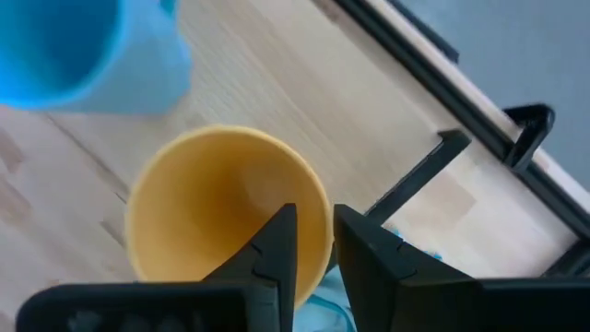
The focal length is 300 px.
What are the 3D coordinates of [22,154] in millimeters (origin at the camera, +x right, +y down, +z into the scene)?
(-352, -14, 385)

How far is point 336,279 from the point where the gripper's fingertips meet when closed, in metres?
0.33

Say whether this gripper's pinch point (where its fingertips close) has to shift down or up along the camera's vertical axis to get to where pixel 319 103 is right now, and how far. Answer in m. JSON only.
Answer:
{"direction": "up", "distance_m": 0.064}

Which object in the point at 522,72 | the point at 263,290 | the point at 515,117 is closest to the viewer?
the point at 263,290

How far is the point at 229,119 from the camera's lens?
0.735ft

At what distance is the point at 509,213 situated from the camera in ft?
1.19

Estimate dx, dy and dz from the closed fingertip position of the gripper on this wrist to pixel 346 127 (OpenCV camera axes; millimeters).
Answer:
(28, -46, 111)

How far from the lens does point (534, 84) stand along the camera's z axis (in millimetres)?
1036

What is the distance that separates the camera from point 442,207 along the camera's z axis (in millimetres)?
366

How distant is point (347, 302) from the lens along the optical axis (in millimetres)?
410

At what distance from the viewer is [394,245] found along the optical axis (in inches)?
2.89

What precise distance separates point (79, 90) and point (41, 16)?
7.6cm

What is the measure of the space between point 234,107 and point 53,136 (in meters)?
0.31

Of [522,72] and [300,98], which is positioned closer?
[300,98]

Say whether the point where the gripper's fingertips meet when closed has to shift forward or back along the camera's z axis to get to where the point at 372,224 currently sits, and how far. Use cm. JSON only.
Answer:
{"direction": "back", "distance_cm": 2.1}

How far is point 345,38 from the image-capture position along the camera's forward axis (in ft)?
0.72

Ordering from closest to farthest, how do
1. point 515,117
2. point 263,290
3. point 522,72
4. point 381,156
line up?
point 263,290 → point 381,156 → point 515,117 → point 522,72

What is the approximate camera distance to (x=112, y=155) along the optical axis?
0.38 meters

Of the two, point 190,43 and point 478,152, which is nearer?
point 190,43

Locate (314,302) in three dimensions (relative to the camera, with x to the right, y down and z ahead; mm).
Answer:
(28, 185, 405)

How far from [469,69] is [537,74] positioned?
238 millimetres

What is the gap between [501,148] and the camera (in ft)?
1.15

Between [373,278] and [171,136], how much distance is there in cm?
19.7

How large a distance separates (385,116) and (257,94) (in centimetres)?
9.5

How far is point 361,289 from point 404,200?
0.385 ft

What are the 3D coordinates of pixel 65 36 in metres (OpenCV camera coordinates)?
(-0.137, -0.077, 0.178)

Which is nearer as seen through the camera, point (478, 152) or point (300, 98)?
point (300, 98)
